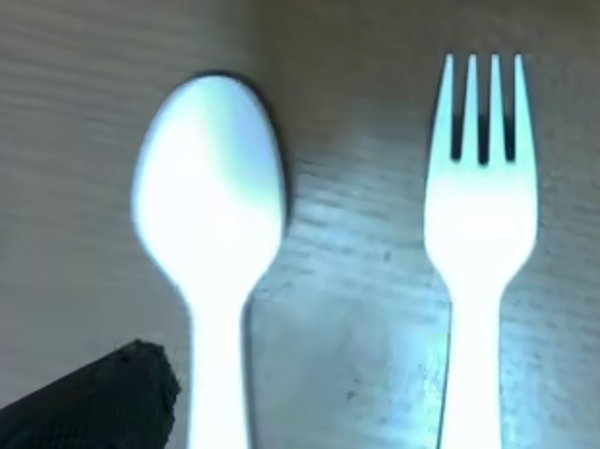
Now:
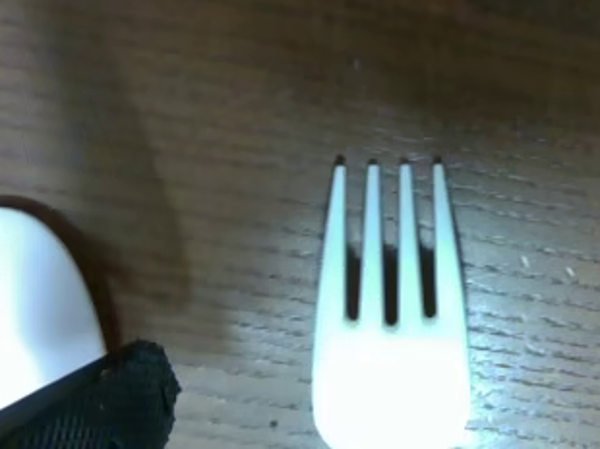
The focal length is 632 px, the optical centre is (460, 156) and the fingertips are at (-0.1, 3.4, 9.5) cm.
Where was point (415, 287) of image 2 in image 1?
[499, 140]
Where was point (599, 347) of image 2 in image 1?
out of view
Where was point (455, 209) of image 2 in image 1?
[529, 86]
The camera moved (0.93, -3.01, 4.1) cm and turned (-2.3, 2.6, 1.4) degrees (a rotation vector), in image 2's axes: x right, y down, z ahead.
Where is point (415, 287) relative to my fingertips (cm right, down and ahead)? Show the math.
Same point in image 1: (499, 140)
Lens distortion: small
Without the rotation = (499, 140) rotated by (2.3, -2.6, -1.4) degrees = (470, 114)
Shift in y = 114 − 287 = -173 px
Pixels from centre = 114 − 156 = -42 px
Depth = (focal length × move down − pixels from centre × move ahead) / shift = (632 × (-3.01) − (-42) × 4.1) / (-173) = (-1902.32 − (-172.2)) / (-173) = -1730.12 / (-173) = 10.0 cm
Right of the camera = (x − centre x) × depth / focal length = (415 − 460) × 10.0 / 632 = -0.7 cm
Down from the camera = (y − centre y) × depth / focal length = (287 − 156) × 10.0 / 632 = 2.1 cm
Offset = (right, down, depth) − fingertips = (-0.7, 2.1, 10.0) − (-0.1, 3.4, 9.5) = (-0.6, -1.3, 0.5) cm
Would the fingertips close on that exact spot? maybe
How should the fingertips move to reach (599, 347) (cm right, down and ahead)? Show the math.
Same point in image 1: out of view, so can't triangulate
Estimated depth ≈ 11.6 cm
Right of the camera = (x − centre x) × depth / focal length = (599 − 460) × 11.6 / 632 = 2.6 cm
Down from the camera = (y − centre y) × depth / focal length = (347 − 156) × 11.6 / 632 = 3.5 cm
Offset = (right, down, depth) − fingertips = (2.6, 3.5, 11.6) − (-0.1, 3.4, 9.5) = (2.7, 0.1, 2.1) cm
Would the fingertips close on that exact spot? no
